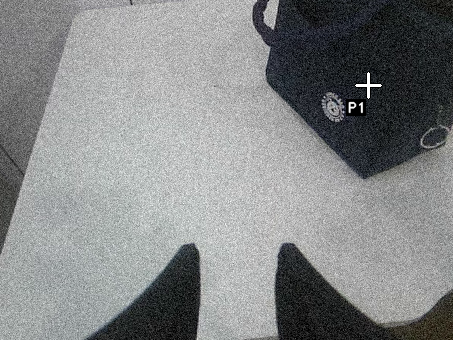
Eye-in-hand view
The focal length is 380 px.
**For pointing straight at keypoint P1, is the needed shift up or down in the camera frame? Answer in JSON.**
{"answer": "up"}

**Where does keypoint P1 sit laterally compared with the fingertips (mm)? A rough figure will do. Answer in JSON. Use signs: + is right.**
{"right_mm": 124}

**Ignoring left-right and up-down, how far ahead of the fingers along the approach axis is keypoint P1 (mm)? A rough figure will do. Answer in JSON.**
{"answer_mm": 260}

